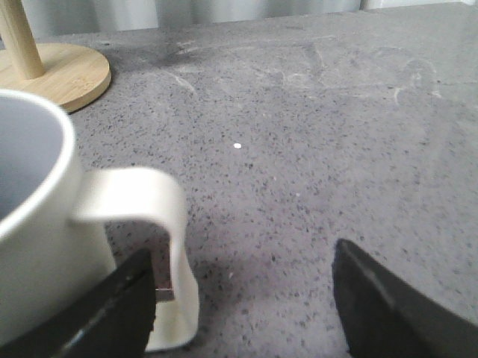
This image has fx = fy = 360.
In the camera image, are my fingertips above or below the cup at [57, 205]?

below

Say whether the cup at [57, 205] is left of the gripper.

yep

